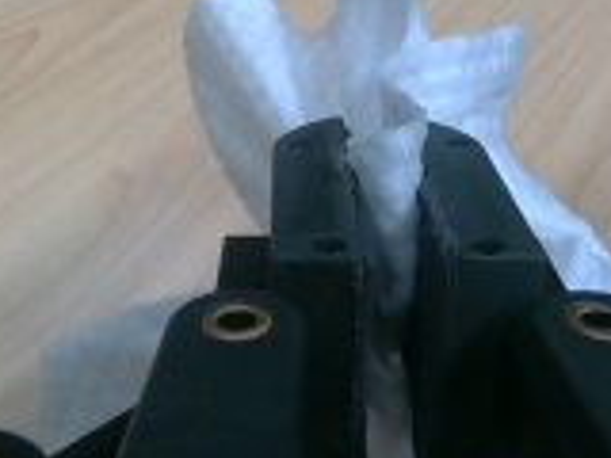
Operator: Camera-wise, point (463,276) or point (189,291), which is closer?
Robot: That's point (463,276).
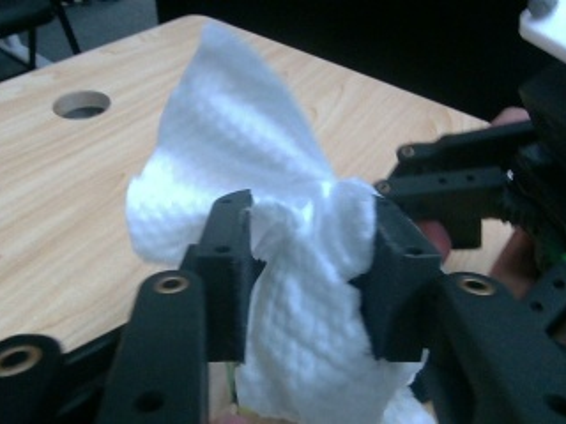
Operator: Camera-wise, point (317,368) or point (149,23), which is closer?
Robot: That's point (317,368).
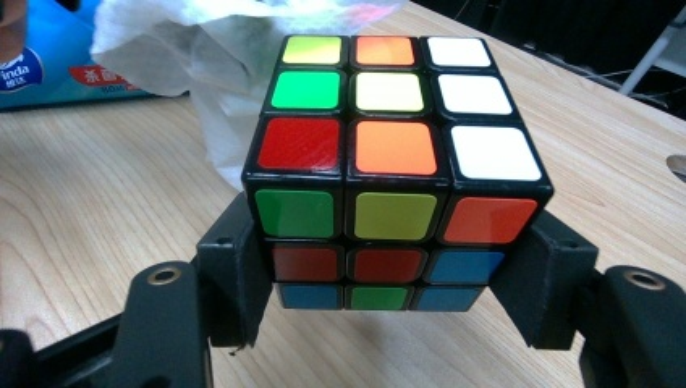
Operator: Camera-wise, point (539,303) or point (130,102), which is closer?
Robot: That's point (539,303).
